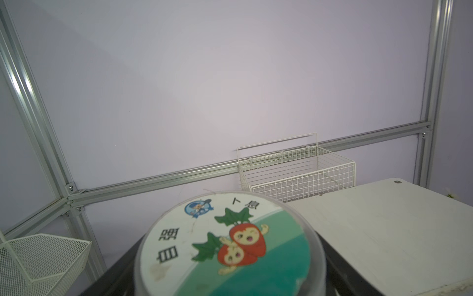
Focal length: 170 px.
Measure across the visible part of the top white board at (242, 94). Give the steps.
Physical size ≈ 115.6 cm
Edge pixels: (41, 94), (422, 94)
Apparent size = 422 − 41 = 381 px
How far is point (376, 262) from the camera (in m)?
0.218
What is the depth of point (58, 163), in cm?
45.0
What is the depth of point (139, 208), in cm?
52.4
